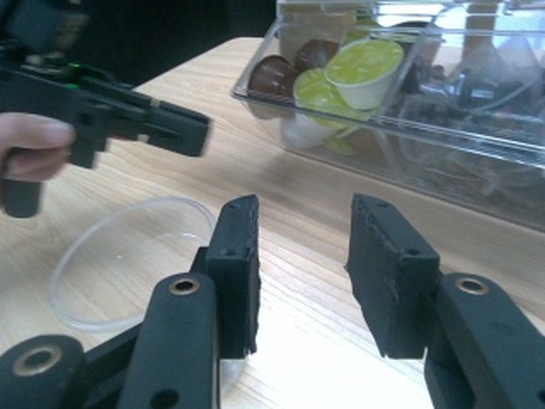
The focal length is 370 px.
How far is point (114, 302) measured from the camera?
25.9 centimetres

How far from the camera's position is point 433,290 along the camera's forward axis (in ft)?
0.244

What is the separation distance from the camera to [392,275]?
3.03 inches

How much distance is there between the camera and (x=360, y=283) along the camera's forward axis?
0.319 ft

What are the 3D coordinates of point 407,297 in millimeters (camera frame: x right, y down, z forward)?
(28, 19, 75)

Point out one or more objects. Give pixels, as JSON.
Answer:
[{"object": "clear organiser box", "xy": [510, 183]}]

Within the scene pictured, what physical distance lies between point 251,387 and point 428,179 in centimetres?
17.8

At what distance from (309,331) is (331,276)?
0.041m

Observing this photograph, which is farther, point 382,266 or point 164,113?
point 164,113

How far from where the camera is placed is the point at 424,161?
9.35 inches

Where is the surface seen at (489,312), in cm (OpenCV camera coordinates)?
(3.6, 1.8, 6.2)

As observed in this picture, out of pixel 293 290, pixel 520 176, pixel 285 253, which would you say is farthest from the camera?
pixel 285 253

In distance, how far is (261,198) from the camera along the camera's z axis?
31.7 cm

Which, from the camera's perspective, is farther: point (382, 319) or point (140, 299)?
point (140, 299)

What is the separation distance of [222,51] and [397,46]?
0.485 meters

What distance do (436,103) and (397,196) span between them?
7.6 cm

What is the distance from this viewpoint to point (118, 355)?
0.205 feet

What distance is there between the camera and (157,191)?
35.7cm
